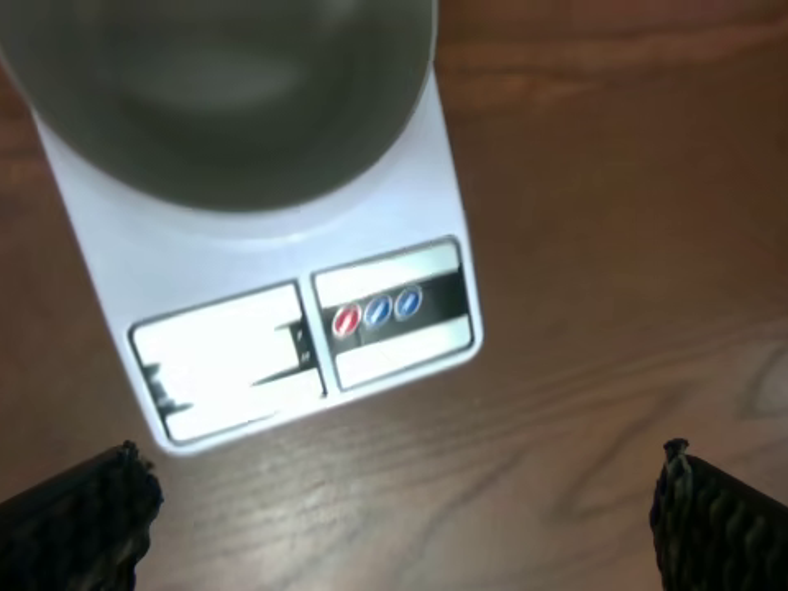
For alignment with the white scale located at (283, 311), is a rightward move of the end effector required?
No.
how far ahead along the gripper direction is the white scale located at (283, 311)
Report lengths in centimetres.
12.6
